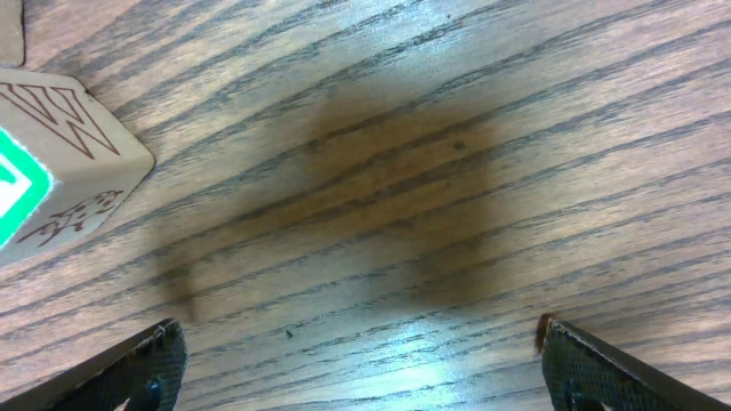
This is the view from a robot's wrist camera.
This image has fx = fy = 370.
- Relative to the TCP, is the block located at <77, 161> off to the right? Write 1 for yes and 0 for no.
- 0
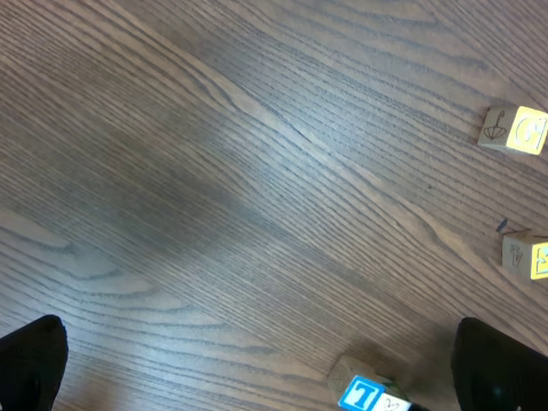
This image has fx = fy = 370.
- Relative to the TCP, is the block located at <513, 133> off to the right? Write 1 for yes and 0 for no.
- 1
